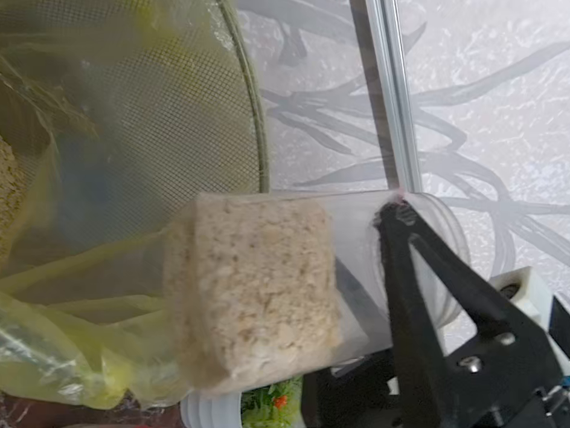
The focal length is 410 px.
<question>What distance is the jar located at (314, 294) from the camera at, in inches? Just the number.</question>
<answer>5</answer>
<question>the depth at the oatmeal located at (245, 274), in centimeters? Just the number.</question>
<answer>13</answer>
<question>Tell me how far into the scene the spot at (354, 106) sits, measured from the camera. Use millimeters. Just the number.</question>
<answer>534</answer>
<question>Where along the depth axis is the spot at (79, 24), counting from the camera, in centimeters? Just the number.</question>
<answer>33</answer>
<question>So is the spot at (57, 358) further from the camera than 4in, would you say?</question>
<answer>Yes.</answer>
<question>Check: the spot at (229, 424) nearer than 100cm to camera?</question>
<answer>Yes.</answer>
